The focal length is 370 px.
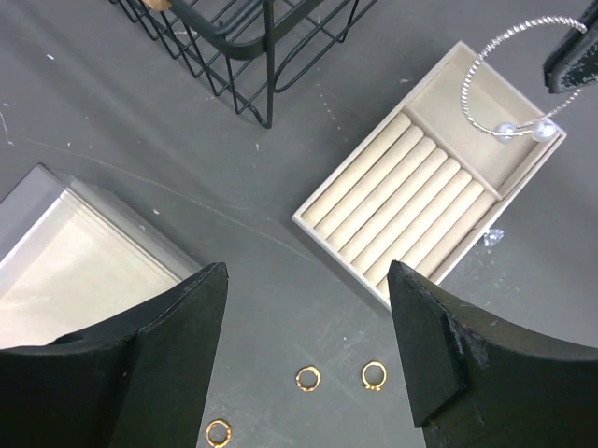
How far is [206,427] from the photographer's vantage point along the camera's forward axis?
32.4 centimetres

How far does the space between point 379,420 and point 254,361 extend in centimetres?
12.6

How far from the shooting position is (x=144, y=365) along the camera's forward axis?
3.02 inches

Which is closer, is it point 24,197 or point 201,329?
point 201,329

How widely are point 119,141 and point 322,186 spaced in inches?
7.91

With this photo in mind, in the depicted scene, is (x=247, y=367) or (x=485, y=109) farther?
(x=485, y=109)

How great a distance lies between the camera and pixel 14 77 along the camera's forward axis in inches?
13.78

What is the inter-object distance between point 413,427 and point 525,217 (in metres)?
0.226

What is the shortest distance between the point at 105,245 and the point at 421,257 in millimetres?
270

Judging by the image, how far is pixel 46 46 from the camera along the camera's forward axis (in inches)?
13.94

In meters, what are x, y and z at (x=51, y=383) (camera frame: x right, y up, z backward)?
(-0.036, -0.023, -0.051)

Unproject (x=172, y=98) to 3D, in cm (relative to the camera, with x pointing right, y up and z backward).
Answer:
(-12.8, 12.3, -35.3)

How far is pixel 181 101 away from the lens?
1.157 feet

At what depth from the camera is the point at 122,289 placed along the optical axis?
0.956 feet

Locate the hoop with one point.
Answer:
[465, 93]

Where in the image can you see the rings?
(308, 378)

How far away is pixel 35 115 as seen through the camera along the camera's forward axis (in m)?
0.347

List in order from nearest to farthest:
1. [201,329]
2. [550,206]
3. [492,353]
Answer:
[492,353] → [201,329] → [550,206]

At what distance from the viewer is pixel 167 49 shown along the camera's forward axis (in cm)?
35.5
